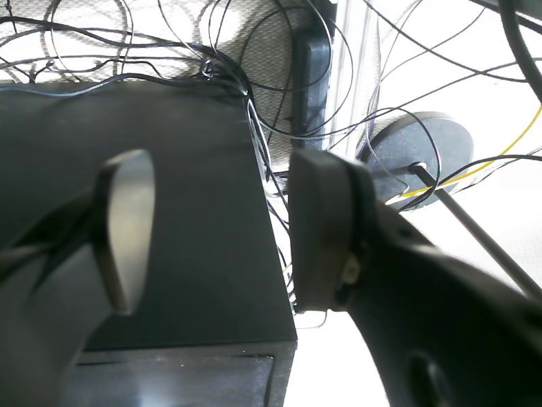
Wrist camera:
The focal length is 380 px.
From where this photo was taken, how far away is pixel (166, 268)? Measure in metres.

0.281 m

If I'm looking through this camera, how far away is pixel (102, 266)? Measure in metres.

0.081 m

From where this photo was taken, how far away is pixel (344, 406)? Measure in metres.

1.238 m

